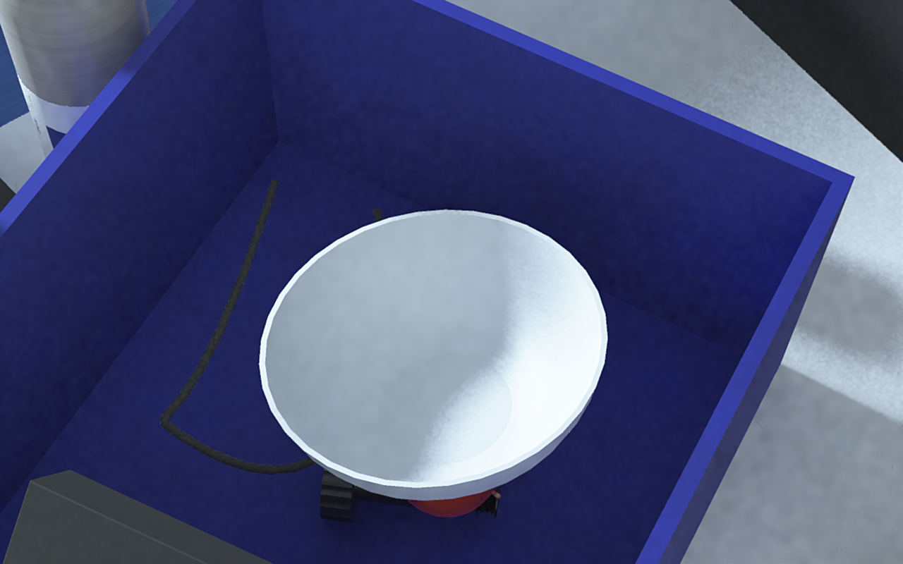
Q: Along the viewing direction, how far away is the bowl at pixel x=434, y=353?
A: 945 millimeters.
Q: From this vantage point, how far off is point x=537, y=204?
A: 1083 millimeters.
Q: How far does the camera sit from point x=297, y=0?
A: 1038 millimeters.
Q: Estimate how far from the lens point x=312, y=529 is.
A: 1034 millimeters.
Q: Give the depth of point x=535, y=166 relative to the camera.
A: 1050 millimeters.
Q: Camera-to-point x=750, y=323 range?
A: 1067 millimeters.
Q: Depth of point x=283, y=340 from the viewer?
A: 901 millimeters.
